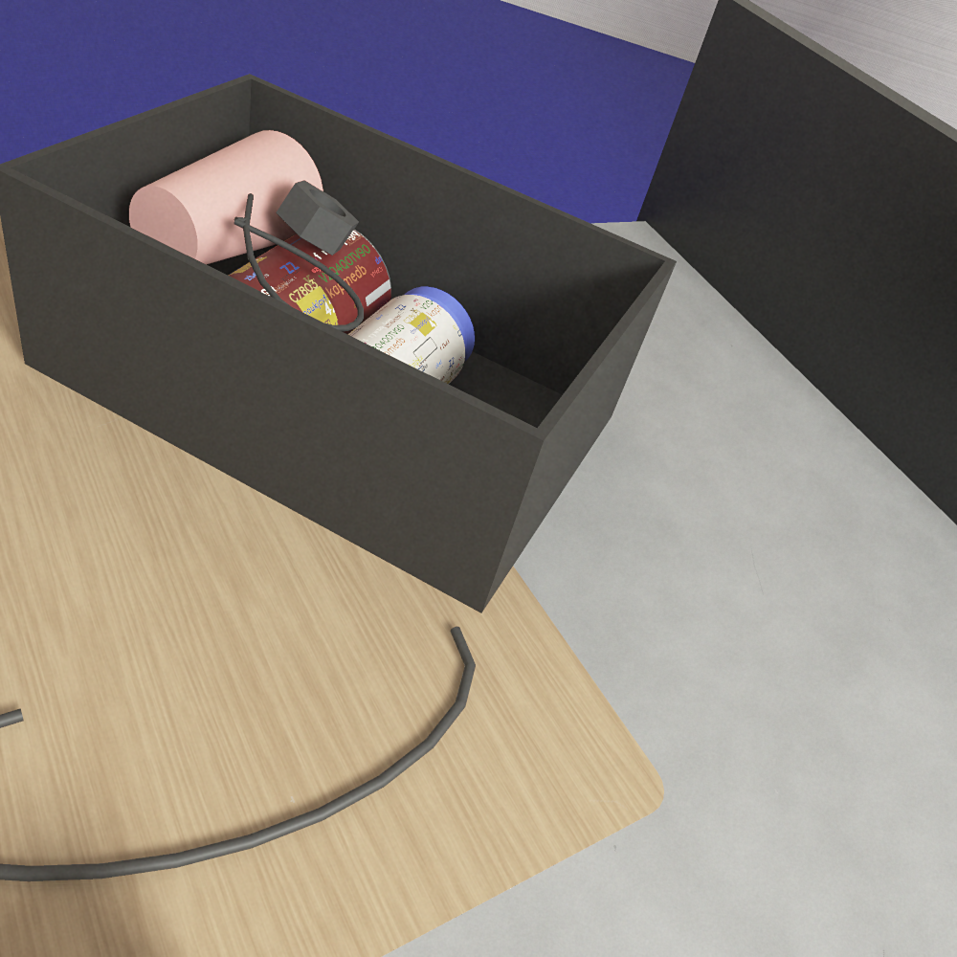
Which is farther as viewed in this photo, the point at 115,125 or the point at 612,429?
the point at 612,429

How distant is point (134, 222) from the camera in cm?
49.2

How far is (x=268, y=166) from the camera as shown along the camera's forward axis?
1.708 ft

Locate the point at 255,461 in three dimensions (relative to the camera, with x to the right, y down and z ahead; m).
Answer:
(-0.117, -0.009, 0.465)

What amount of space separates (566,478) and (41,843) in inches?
12.36

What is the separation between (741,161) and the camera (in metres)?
0.708

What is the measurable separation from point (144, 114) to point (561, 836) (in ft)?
1.441

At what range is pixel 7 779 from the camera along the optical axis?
0.344m

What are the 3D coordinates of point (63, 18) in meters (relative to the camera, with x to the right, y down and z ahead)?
(-1.169, -1.296, 2.501)

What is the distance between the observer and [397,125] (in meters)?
2.475

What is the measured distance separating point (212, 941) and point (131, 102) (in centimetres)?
233.9

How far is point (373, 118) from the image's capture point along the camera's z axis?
8.125ft

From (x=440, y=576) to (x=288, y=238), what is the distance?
236 millimetres

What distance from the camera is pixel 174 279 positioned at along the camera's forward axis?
0.416 metres

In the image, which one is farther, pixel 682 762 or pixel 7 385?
pixel 7 385

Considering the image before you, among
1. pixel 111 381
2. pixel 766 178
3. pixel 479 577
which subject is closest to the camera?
pixel 479 577

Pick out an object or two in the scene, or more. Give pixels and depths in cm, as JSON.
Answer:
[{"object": "cup", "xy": [220, 196], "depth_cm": 49.0}]

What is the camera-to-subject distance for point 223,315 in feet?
1.360
